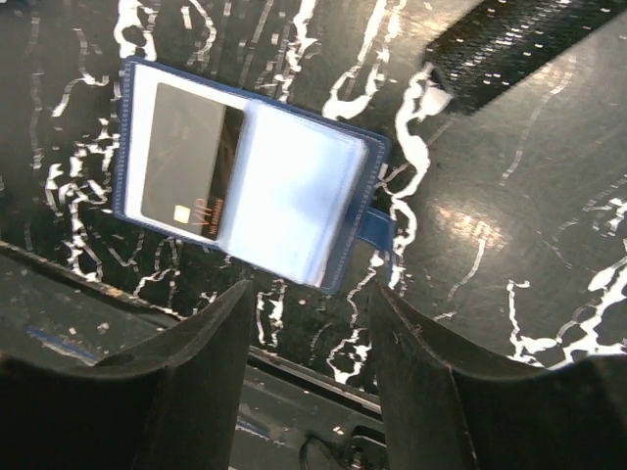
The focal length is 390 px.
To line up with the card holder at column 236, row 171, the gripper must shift left.
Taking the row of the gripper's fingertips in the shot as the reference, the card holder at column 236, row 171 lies above it.
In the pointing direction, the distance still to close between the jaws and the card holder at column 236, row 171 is 4 in.
